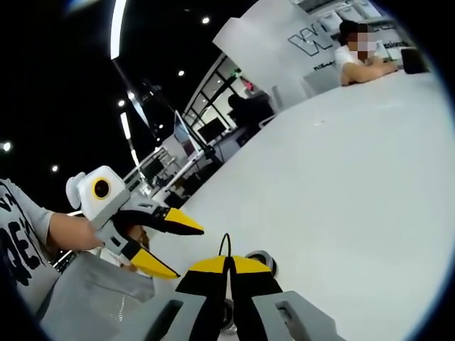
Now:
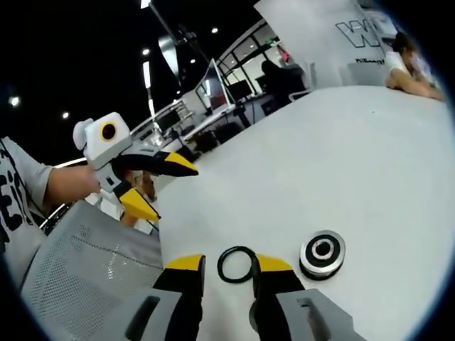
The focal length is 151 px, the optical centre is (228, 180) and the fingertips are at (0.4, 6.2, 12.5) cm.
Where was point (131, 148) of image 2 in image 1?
[129, 202]
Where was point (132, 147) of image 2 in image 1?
[130, 201]
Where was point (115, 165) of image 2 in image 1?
[116, 223]
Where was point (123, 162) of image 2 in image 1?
[122, 217]
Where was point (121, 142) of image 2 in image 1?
[118, 197]
